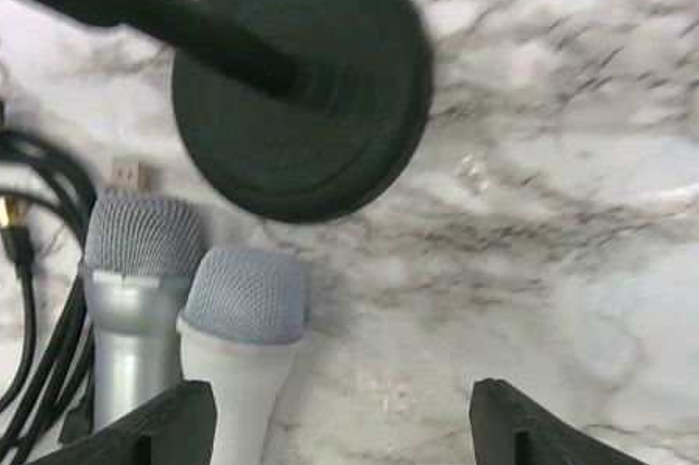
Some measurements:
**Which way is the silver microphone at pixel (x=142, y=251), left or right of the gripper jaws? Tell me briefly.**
Hmm, left.

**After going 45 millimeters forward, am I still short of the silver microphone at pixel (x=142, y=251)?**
yes

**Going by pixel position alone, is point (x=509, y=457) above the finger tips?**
No.

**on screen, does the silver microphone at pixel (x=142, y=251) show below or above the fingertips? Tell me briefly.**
In the image, the silver microphone at pixel (x=142, y=251) is above the fingertips.

